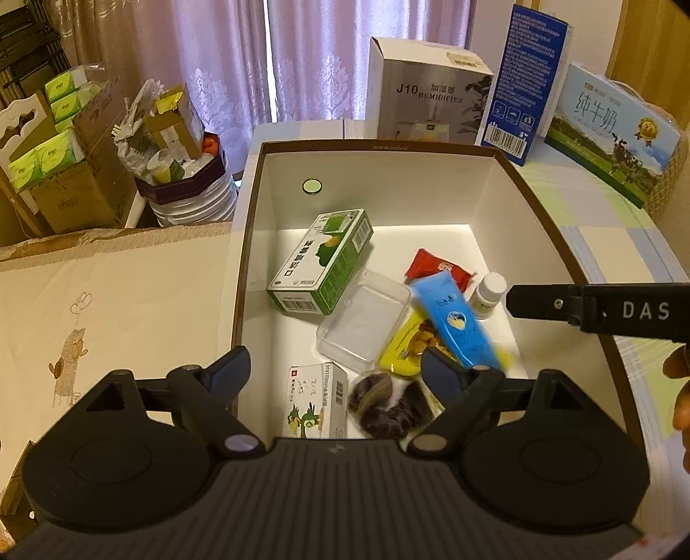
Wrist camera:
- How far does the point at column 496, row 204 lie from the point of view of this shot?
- 0.310 meters
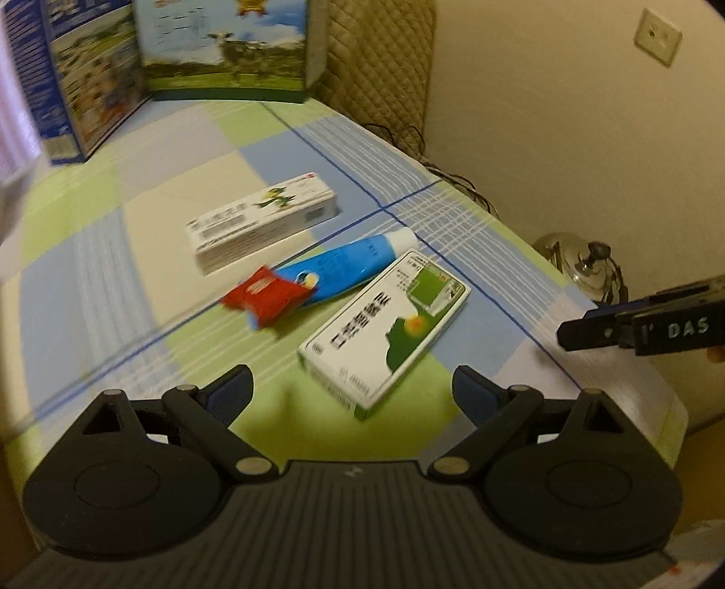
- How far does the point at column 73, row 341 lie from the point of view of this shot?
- 0.201 meters
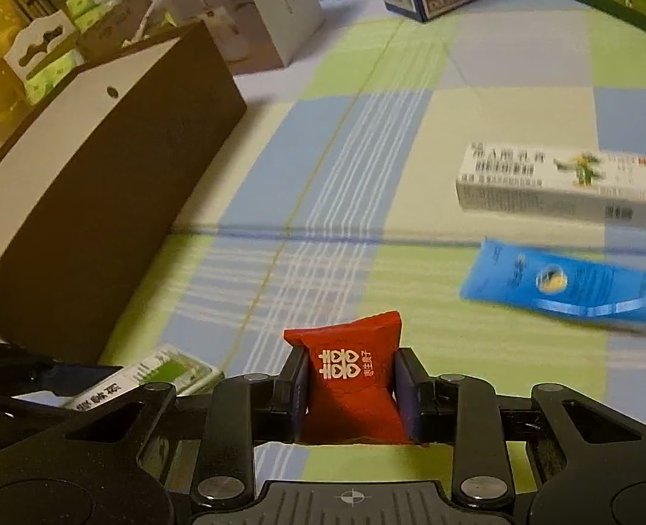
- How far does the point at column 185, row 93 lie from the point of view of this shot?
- 0.385 meters
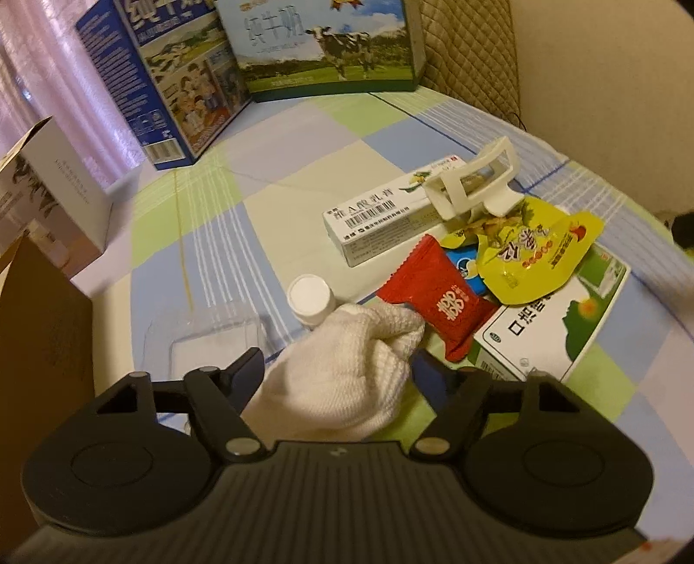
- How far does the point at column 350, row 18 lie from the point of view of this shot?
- 0.321 meters
